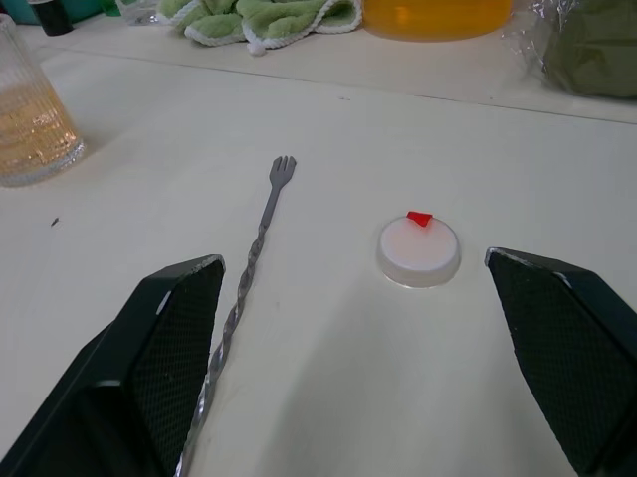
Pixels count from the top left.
At what distance from the camera does the spot at (435,381) appear?
13.9 centimeters
nearer the camera? the spot at (571,443) or the spot at (386,335)
the spot at (571,443)
What's the camera depth reading for the spot at (38,44)?
52.6 centimeters
Along the viewing direction, how far away is the spot at (254,447)?
12.9 centimeters
From the camera, how far is the spot at (339,282)?
17.6 centimeters
What's the depth of the spot at (165,444) in this frame?
6.5 centimeters
The spot at (386,335) from the spot at (38,44), distance?
62.4 centimeters
